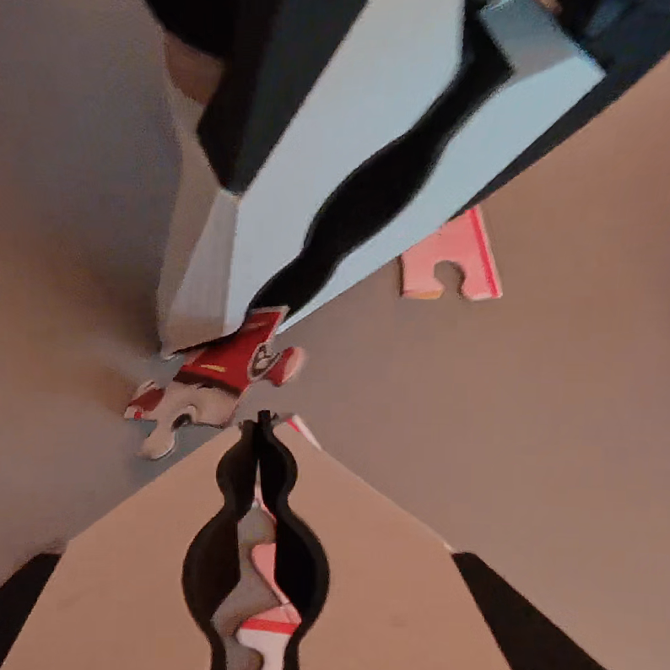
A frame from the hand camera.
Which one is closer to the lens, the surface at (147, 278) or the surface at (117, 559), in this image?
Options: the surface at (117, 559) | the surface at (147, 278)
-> the surface at (117, 559)
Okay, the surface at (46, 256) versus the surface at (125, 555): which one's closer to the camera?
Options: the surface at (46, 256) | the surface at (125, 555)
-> the surface at (125, 555)
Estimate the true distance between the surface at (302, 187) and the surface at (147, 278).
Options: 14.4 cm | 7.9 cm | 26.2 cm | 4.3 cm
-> 7.9 cm
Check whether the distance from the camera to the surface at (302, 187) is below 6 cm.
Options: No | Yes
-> No
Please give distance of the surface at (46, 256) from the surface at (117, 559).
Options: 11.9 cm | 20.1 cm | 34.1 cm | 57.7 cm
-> 11.9 cm
